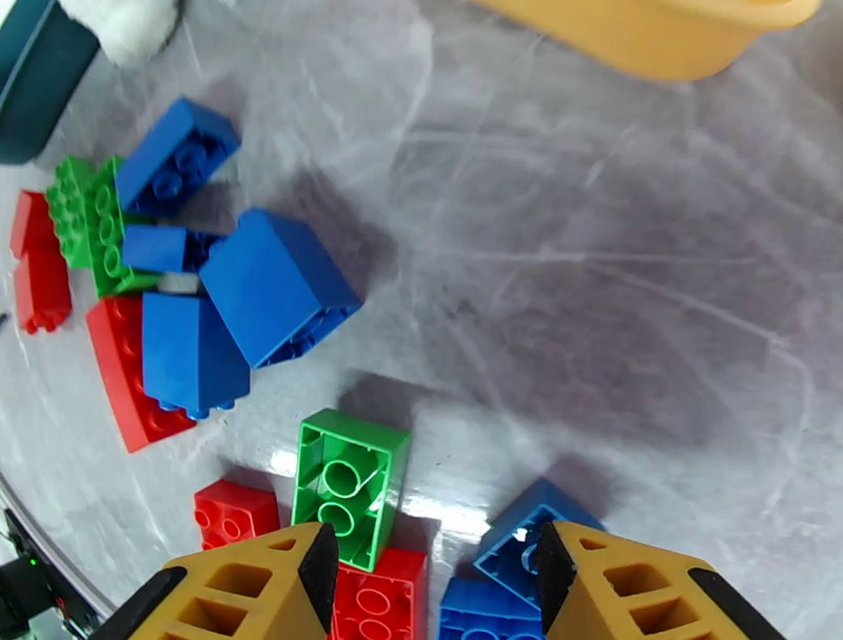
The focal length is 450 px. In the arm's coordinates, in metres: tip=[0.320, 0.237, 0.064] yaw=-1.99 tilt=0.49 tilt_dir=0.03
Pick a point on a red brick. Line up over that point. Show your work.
Red brick: at (376, 600)
Spot straight below the gripper: (477, 462)
Error right in the picture ≈ -0.032 m
Error up in the picture ≈ -0.051 m
Picture right, in the arm's axes = (cos(yaw), sin(yaw)) = (cos(-1.99), sin(-1.99)) = (-0.407, -0.913)
Picture up, in the arm's axes = (-sin(yaw), cos(yaw)) = (0.913, -0.407)
Move = error right × picture right + error up × picture up = -0.032 × (-0.407, -0.913) + (-0.051) × (0.913, -0.407) = (-0.034, 0.050) m
Target = tip + move = (0.320, 0.237) + (-0.034, 0.050) = (0.286, 0.287) m
Distance to move = √((-0.034)² + 0.050²) = 0.060 m
Lined up before the move (within 0.02 m)? 0.060 ≥ 0.02, so no
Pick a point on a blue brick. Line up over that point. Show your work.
Blue brick: at (525, 539)
Spot straight below the gripper: (477, 462)
Error right in the picture ≈ 0.019 m
Error up in the picture ≈ -0.020 m
Picture right, in the arm's axes = (cos(yaw), sin(yaw)) = (cos(-1.99), sin(-1.99)) = (-0.407, -0.913)
Picture up, in the arm's axes = (-sin(yaw), cos(yaw)) = (0.913, -0.407)
Move = error right × picture right + error up × picture up = 0.019 × (-0.407, -0.913) + (-0.020) × (0.913, -0.407) = (-0.026, -0.009) m
Target = tip + move = (0.320, 0.237) + (-0.026, -0.009) = (0.294, 0.228) m
Distance to move = √((-0.026)² + (-0.009)²) = 0.028 m
Lined up before the move (within 0.02 m)? 0.028 ≥ 0.02, so no
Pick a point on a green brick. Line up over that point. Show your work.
Green brick: at (349, 486)
Spot straight below the gripper: (477, 462)
Error right in the picture ≈ -0.039 m
Error up in the picture ≈ -0.005 m
Picture right, in the arm's axes = (cos(yaw), sin(yaw)) = (cos(-1.99), sin(-1.99)) = (-0.407, -0.913)
Picture up, in the arm's axes = (-sin(yaw), cos(yaw)) = (0.913, -0.407)
Move = error right × picture right + error up × picture up = -0.039 × (-0.407, -0.913) + (-0.005) × (0.913, -0.407) = (0.011, 0.038) m
Target = tip + move = (0.320, 0.237) + (0.011, 0.038) = (0.331, 0.275) m
Distance to move = √(0.011² + 0.038²) = 0.040 m
Lined up before the move (within 0.02 m)? 0.040 ≥ 0.02, so no
